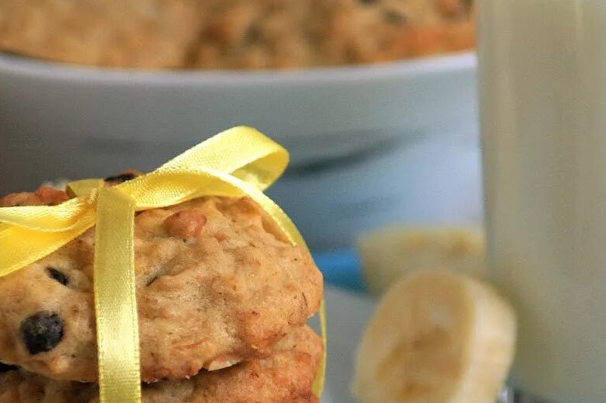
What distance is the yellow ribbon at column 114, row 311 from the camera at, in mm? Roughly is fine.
~393 mm.
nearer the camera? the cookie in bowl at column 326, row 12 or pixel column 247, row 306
Pixel column 247, row 306.
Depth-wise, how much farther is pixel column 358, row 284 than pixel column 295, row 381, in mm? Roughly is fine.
~143 mm.
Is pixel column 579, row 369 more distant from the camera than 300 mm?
Yes.
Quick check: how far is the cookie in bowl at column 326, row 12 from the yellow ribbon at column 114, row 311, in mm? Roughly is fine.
~200 mm.
